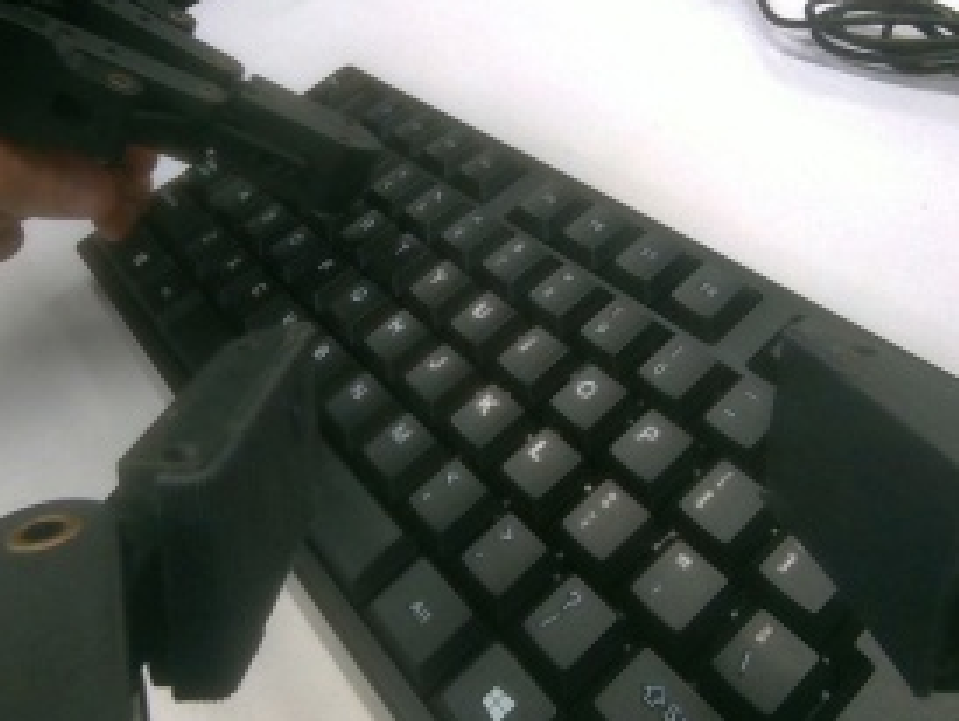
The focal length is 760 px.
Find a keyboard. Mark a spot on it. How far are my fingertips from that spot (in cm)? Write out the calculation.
Where the fingertips would meet: pixel (534, 366), depth: about 11.2 cm
Keyboard: pixel (565, 586), depth: about 14.5 cm
Forward = object depth - fingertip depth = 14.5 - 11.2 = 3.3 cm
Right of the fingertips: about 0.8 cm
Down from the fingertips: about 4.4 cm
Distance = sqrt(forward^2 + right^2 + down^2) = sqrt(3.3^2 + 0.8^2 + 4.4^2) = 5.6 cm
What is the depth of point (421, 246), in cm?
22.0
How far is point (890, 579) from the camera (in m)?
0.076
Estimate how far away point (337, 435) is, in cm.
18.7
